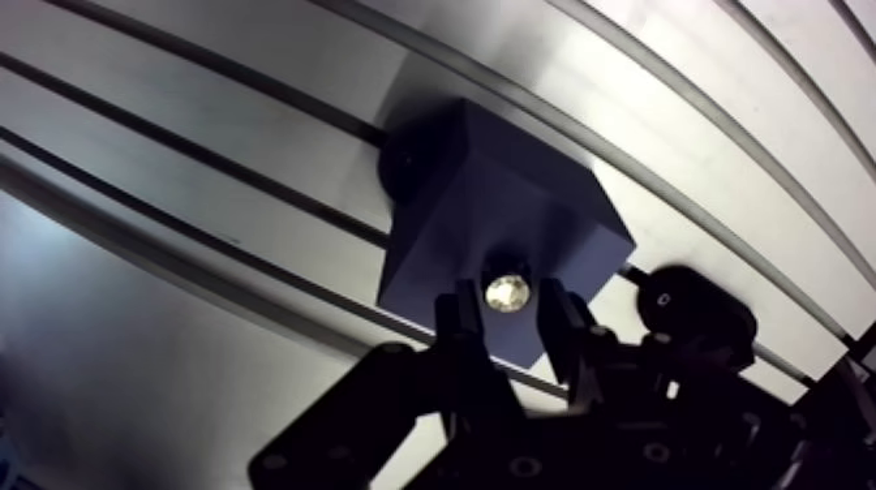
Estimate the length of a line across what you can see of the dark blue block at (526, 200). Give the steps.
Real span ≈ 9.2 cm
Edges: (394, 224), (600, 187)
Apparent span = √((600 − 394)² + (224 − 187)²) = 209 px
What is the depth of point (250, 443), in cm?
35.2
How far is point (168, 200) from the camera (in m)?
0.255
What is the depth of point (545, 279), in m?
0.173
